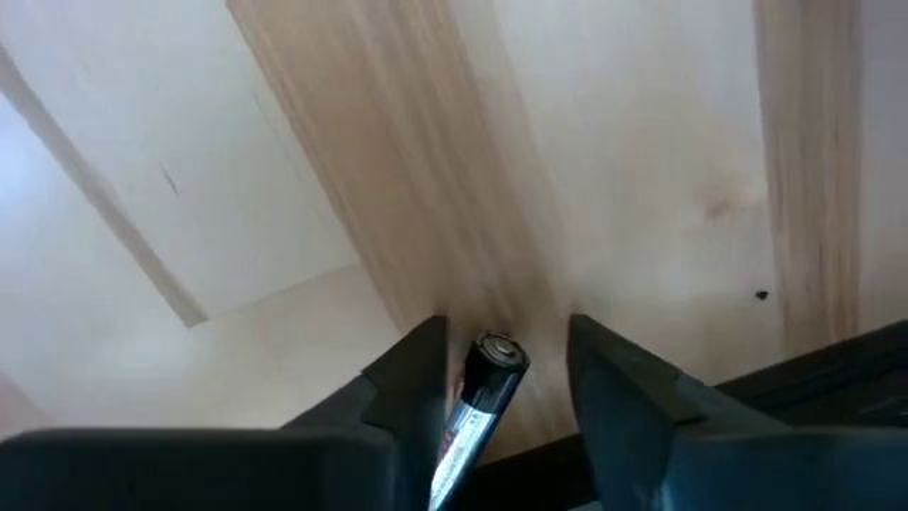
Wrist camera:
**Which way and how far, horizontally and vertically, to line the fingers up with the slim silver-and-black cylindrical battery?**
left 0.3 cm, then down 0.1 cm

